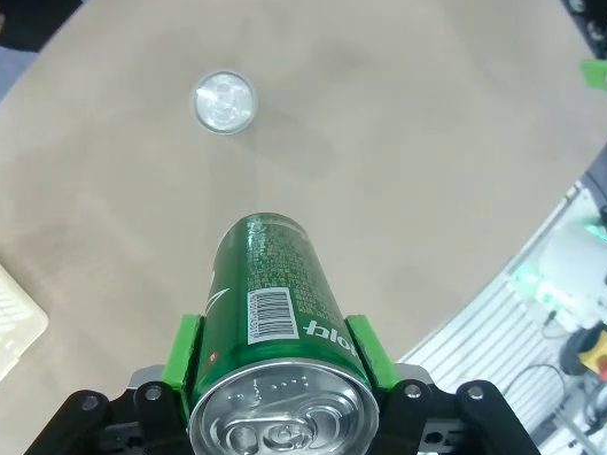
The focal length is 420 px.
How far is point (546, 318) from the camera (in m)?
0.627
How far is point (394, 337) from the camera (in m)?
0.506
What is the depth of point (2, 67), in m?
1.255
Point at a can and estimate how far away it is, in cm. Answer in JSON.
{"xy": [285, 407], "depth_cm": 9.7}
